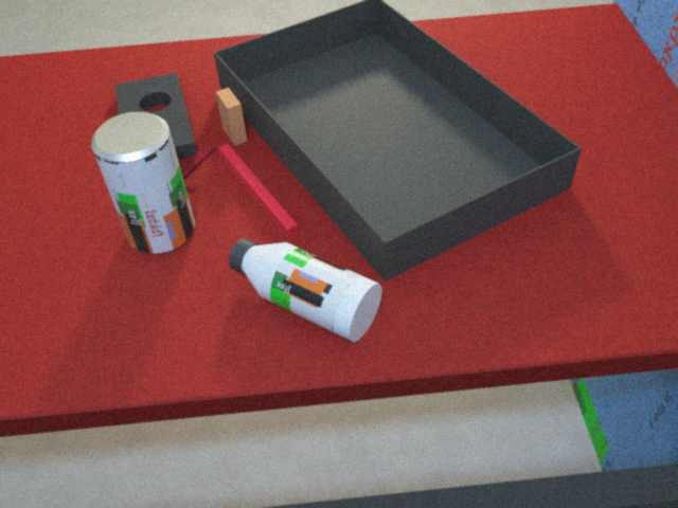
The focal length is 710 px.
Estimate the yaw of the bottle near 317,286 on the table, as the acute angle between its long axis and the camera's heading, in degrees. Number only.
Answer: 55
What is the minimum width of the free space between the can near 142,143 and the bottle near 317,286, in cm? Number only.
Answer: 6.9
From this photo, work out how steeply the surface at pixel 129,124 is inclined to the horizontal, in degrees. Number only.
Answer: 0
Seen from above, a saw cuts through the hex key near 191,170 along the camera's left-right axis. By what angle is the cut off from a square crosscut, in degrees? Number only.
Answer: 33
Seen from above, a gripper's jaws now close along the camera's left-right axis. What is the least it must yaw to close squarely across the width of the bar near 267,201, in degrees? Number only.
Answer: 30
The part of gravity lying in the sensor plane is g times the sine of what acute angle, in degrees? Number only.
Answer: 42
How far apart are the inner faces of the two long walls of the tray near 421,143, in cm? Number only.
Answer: 21.9
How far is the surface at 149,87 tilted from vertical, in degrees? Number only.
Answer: 89
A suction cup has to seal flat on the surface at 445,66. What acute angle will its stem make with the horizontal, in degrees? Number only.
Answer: 0
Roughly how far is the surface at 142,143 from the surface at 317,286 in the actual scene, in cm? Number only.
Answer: 19.0
